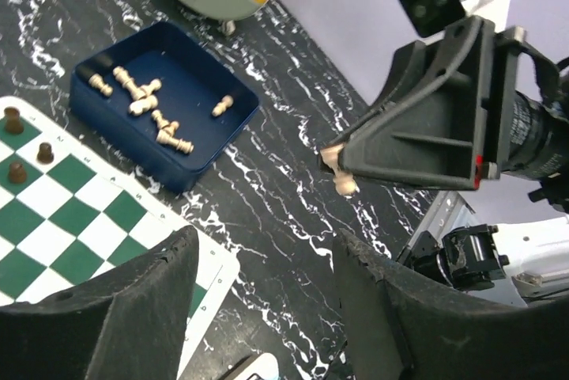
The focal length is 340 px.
Query: How wide does the blue tray measure?
Result: about 7.6 inches
Query: Calculate the distance from the board at [67, 223] to the tan pawn at [346, 185].
Result: about 12.0 inches
Query: What is the depth value of the tan pawn at [346, 185]?
Result: about 7.4 inches
Query: Range to the board?
Result: about 13.9 inches
Query: How far away from the viewer does the blue tray sit?
Result: about 20.4 inches
